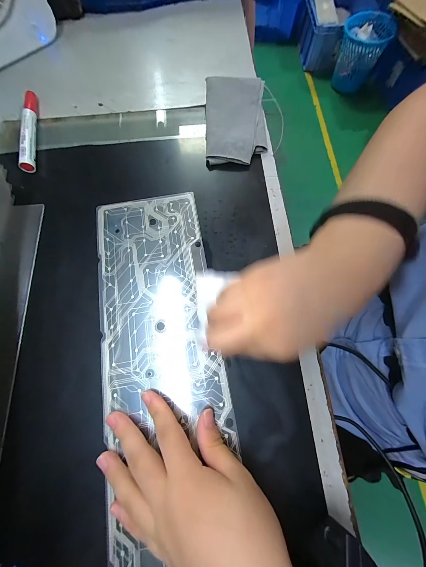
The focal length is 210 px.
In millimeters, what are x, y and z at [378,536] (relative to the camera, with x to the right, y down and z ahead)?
(529, 812, 683)

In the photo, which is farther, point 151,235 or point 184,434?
point 151,235

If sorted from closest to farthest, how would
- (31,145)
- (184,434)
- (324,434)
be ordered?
(184,434) < (324,434) < (31,145)

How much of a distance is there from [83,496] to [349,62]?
7.932 feet

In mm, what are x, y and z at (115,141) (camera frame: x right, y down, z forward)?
(-137, -200, 300)

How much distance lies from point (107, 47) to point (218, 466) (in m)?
0.586

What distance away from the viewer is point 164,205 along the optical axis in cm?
26.8

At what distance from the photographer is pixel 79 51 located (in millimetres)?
345

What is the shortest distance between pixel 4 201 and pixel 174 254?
0.223m

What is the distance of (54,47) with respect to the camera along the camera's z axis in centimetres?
35.3

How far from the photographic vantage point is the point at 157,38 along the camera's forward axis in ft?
1.195

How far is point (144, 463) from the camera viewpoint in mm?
168

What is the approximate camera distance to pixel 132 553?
174 millimetres

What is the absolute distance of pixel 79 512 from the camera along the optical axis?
232 mm

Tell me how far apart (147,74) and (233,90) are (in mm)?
154

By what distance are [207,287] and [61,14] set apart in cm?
57.4

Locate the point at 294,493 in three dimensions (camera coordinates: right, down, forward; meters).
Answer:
(0.066, 0.172, 0.175)

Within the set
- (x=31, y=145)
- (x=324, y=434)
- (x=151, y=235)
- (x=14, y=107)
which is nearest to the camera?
(x=324, y=434)

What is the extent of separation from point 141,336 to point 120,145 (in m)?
0.268

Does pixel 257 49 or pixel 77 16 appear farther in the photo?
pixel 257 49

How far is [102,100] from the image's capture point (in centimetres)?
32.6

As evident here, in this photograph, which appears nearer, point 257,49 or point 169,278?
point 169,278

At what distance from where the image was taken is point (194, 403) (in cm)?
20.5
